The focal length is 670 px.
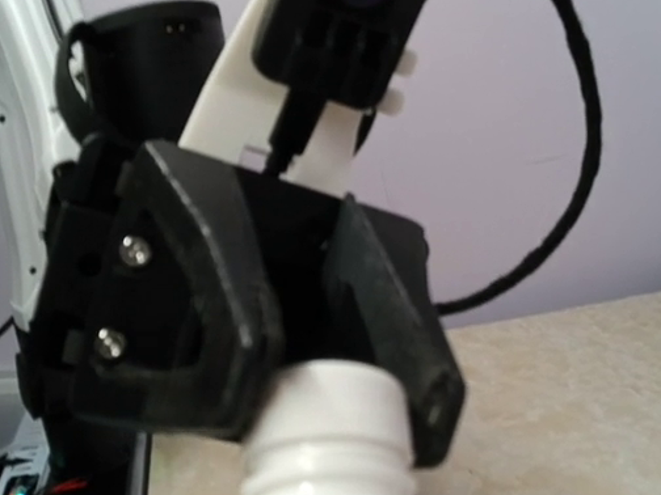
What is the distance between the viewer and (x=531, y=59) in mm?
747

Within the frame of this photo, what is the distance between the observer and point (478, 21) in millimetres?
721

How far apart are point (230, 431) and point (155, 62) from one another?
163 mm

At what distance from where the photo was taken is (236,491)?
50.7 centimetres

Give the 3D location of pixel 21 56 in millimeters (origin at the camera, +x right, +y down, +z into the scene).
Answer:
(-165, -101, 328)

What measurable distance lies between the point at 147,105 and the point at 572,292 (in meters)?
0.741

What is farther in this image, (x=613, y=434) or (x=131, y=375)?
(x=613, y=434)

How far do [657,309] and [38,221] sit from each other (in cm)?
68.9

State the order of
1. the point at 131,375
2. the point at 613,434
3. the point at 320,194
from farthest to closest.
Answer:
the point at 613,434 → the point at 320,194 → the point at 131,375

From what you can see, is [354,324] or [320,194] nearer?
[354,324]

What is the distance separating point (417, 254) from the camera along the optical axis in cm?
15.1

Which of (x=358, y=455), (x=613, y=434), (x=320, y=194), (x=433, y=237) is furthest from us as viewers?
(x=433, y=237)

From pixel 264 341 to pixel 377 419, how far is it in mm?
19

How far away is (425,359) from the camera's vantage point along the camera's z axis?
0.347 ft

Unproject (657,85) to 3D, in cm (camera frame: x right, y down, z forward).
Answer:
(42.0, -20.5, 79.4)

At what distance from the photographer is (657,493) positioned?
0.458 meters

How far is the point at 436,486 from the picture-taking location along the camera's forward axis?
49.8 centimetres

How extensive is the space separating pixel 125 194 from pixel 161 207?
0.022 metres

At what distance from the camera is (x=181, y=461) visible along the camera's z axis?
549 mm

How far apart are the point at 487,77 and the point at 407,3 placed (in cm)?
62.0

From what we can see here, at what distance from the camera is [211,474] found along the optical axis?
1.737 ft

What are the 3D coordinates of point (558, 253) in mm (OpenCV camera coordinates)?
(289, 8, 829)

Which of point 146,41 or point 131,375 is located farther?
point 146,41
